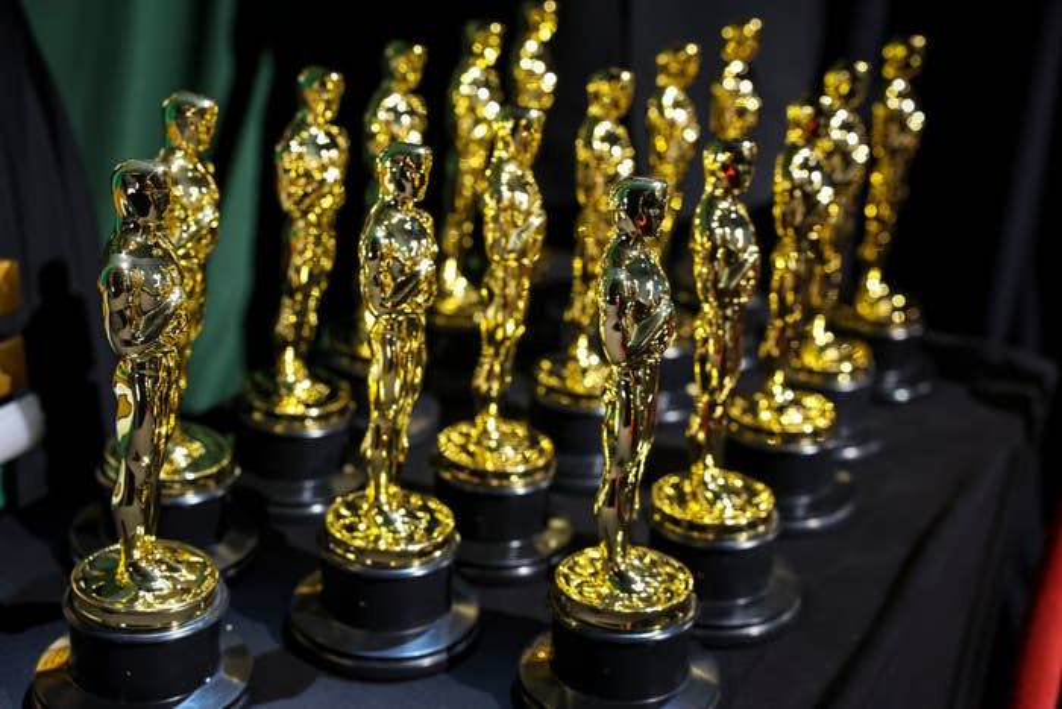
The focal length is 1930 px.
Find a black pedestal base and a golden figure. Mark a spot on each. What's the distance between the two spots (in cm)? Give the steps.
Black pedestal base: pixel (383, 621), depth ≈ 128.7 cm
Golden figure: pixel (144, 416), depth ≈ 117.7 cm
Offset in the image plane ≈ 19.6 cm
Depth offset = 128.7 − 117.7 = 11.0 cm
Straight-line distance = √(offset in the image plane² + depth offset²) = √(19.6² + 11.0²) = 22.5 cm
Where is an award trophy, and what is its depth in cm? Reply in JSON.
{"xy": [389, 521], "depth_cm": 128.5}
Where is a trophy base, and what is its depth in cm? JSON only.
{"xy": [182, 527], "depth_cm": 137.1}
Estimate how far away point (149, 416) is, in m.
1.178
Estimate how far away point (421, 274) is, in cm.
121.4
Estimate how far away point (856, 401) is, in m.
1.711
